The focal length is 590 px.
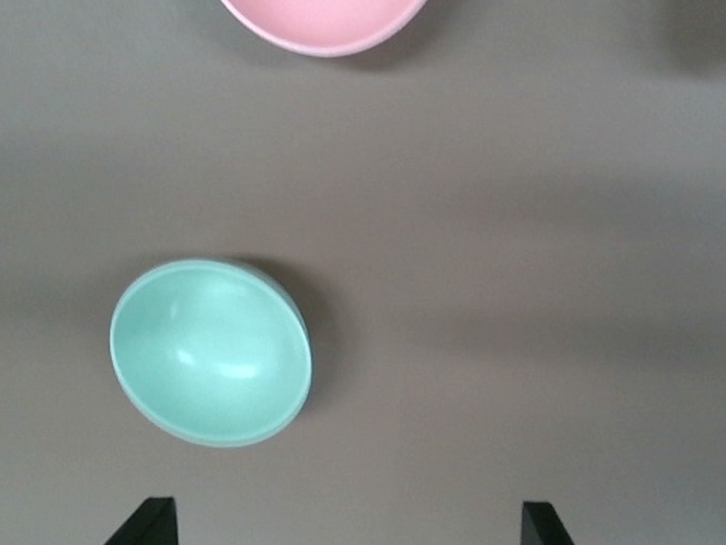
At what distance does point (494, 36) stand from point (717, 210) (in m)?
0.191

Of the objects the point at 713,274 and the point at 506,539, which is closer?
the point at 713,274

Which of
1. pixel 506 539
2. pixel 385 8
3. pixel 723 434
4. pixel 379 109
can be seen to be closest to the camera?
pixel 385 8

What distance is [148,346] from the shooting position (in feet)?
1.414

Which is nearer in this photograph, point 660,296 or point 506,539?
point 660,296

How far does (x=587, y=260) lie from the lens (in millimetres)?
405

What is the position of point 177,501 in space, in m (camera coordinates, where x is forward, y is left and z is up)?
(0.510, 0.162, -0.201)

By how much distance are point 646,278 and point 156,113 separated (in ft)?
1.167

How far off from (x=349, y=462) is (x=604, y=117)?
0.326 m

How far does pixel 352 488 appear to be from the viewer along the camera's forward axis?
488mm

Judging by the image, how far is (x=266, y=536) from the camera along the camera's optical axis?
51.4 centimetres

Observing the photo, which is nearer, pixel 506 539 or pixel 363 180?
pixel 363 180

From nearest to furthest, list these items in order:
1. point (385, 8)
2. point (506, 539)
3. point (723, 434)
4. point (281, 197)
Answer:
point (385, 8) → point (281, 197) → point (723, 434) → point (506, 539)

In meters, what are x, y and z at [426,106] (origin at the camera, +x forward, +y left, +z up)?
(0.381, -0.041, 0.107)

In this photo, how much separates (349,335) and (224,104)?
0.183 m

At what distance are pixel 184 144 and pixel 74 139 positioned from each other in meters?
0.076

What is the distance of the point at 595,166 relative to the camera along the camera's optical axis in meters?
0.384

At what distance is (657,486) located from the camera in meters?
0.462

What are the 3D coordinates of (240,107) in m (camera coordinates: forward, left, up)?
(0.392, 0.080, 0.108)

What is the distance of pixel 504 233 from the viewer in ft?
1.325

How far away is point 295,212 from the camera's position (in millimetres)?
413

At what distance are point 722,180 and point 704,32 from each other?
95 mm

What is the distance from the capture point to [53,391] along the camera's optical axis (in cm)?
48.1
